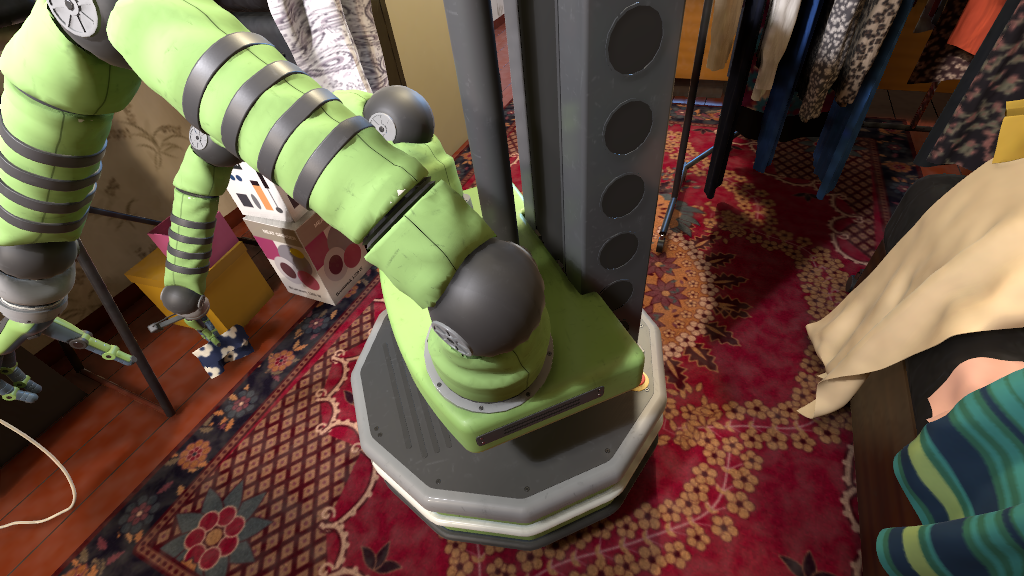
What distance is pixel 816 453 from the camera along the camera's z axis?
969 mm

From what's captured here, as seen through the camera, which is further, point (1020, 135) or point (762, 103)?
point (762, 103)

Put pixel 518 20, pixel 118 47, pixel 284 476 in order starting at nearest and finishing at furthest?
1. pixel 118 47
2. pixel 518 20
3. pixel 284 476

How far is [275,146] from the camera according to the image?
0.377 m

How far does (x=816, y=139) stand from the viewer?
1.846m

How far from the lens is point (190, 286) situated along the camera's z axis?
100.1 cm

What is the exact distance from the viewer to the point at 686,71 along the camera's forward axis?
6.768 feet

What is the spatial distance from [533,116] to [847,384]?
0.830 meters

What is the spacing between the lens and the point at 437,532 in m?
0.845

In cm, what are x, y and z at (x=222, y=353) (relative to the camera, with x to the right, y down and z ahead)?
(-79.2, 17.9, 125.2)

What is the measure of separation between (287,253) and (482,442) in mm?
1009

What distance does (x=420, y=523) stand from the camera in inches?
37.36

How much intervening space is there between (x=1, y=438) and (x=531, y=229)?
4.669 feet

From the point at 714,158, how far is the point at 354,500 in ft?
4.085

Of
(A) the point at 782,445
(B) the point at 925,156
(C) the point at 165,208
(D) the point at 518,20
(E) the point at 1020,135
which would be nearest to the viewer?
(D) the point at 518,20

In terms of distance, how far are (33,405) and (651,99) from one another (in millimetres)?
1627

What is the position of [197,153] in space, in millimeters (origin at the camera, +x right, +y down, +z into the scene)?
(-608, -260, 884)

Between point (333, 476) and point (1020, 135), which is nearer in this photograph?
point (1020, 135)

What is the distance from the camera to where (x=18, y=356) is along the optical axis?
1.133 meters

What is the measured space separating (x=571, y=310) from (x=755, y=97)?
30.33 inches

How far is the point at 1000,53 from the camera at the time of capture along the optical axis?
88.7 cm

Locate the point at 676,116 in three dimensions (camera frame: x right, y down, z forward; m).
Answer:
(0.757, -0.789, 2.106)

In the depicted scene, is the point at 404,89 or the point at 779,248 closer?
the point at 404,89
